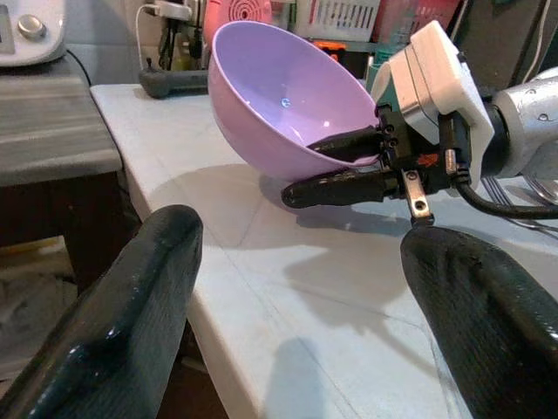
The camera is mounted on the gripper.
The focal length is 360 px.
Say the depth of the surface at (x=411, y=332).
181 millimetres.
Out of the surface at (x=173, y=144) and the surface at (x=451, y=242), which one is the farther away?
The surface at (x=173, y=144).
What's the camera depth reading for the surface at (x=510, y=307)?
63 millimetres.
